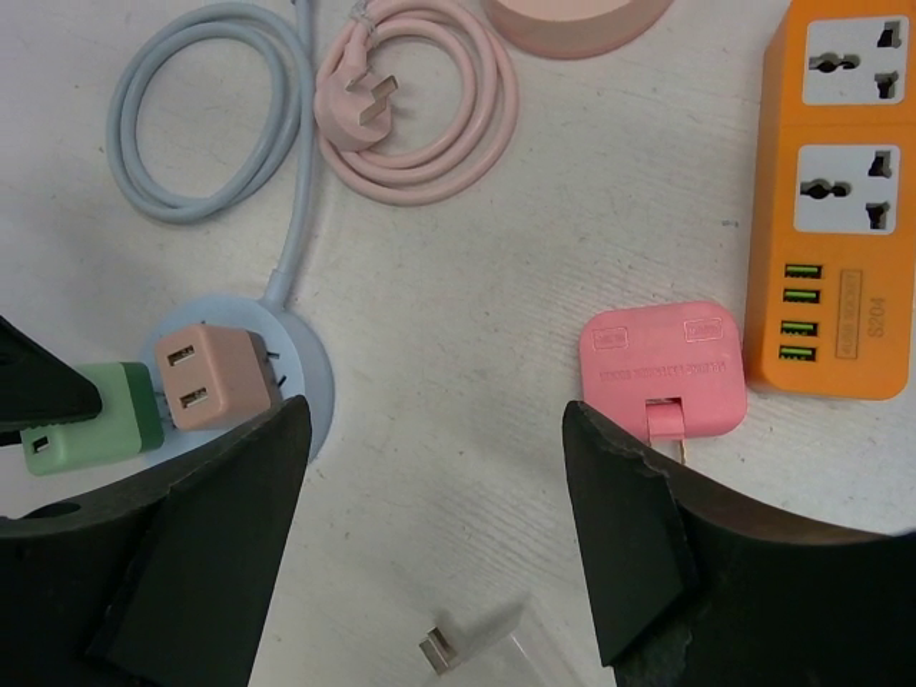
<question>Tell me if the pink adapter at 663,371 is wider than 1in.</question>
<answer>yep</answer>
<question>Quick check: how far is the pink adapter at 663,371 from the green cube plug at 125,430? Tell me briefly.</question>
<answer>They're about 9in apart.</answer>
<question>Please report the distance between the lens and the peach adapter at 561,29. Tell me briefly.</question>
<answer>Roughly 10in from the viewpoint.</answer>
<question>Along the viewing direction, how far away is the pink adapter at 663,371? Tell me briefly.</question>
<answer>Estimated at 9in.</answer>
